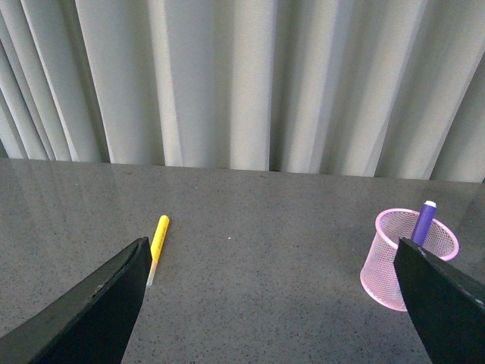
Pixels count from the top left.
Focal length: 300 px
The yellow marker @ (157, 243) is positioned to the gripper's left.
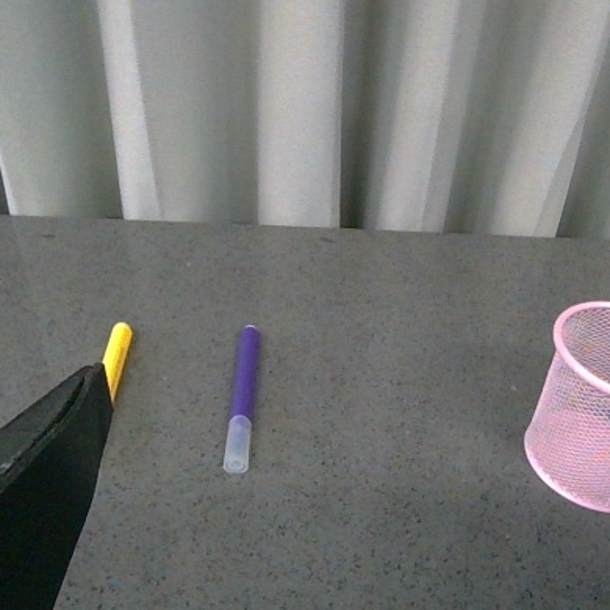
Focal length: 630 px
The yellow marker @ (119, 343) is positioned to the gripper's left.
